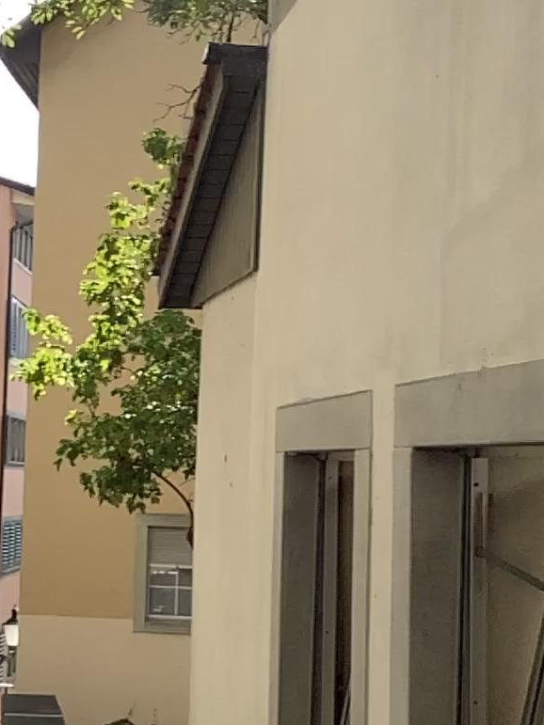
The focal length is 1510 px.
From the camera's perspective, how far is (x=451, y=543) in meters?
3.70

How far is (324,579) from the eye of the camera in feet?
16.2

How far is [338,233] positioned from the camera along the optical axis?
4.35 m

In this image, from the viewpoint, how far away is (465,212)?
3283mm

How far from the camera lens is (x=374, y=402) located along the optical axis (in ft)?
12.7

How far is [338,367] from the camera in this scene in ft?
13.9
